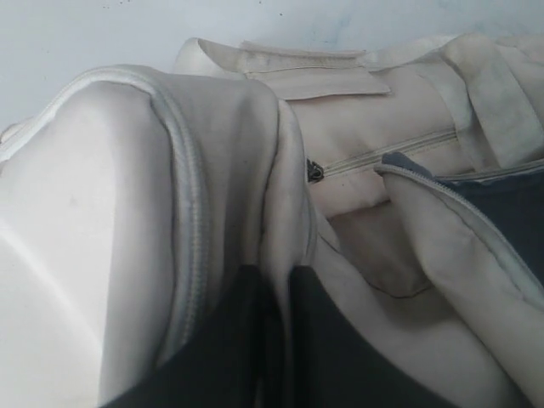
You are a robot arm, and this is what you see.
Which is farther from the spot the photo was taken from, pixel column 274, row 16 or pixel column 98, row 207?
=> pixel column 274, row 16
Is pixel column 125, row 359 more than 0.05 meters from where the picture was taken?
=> yes
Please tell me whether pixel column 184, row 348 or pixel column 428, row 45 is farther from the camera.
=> pixel column 428, row 45
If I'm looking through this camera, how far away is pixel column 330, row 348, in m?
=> 0.076 meters
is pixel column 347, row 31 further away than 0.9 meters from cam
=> no
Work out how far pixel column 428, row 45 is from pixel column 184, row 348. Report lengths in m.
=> 0.349 meters
